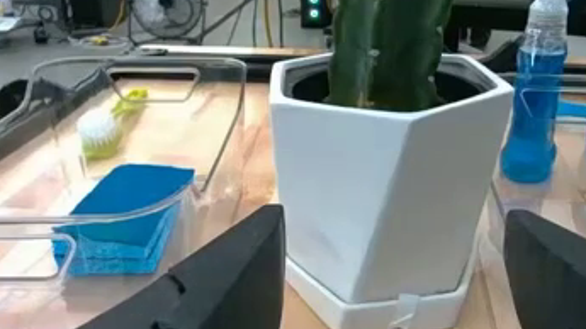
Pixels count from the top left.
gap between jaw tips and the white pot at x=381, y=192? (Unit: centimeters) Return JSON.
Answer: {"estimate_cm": 17.3}
